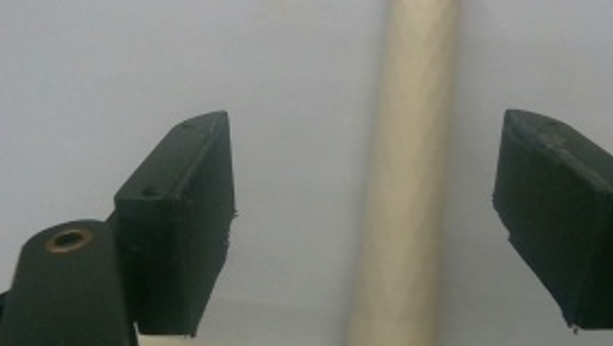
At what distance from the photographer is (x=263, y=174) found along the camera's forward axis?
0.15 m

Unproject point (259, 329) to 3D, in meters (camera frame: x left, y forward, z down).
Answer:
(0.012, 0.126, 0.040)

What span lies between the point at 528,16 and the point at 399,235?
0.10 metres

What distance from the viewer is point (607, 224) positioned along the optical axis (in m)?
0.07

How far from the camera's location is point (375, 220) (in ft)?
0.42

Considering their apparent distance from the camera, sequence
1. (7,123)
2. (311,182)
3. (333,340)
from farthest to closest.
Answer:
(7,123) → (311,182) → (333,340)

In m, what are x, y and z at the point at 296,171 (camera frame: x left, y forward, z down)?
(0.003, 0.146, 0.000)

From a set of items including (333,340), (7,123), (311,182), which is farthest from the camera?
(7,123)

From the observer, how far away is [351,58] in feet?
0.54

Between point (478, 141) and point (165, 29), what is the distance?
12.4 centimetres

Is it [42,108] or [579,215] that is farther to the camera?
[42,108]

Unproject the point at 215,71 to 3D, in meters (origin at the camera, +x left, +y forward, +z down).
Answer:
(0.032, 0.171, -0.037)

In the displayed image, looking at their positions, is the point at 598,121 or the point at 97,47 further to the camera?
the point at 97,47

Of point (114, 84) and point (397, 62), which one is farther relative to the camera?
point (114, 84)

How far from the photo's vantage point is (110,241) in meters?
0.07

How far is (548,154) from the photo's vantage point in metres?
0.08

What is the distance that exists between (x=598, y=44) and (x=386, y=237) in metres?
0.10

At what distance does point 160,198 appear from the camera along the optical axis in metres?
0.07

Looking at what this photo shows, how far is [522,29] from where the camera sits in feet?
0.52

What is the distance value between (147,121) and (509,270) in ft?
0.40

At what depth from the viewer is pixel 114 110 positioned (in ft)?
0.55

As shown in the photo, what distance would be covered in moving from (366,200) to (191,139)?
0.06 m

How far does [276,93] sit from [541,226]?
0.10 meters
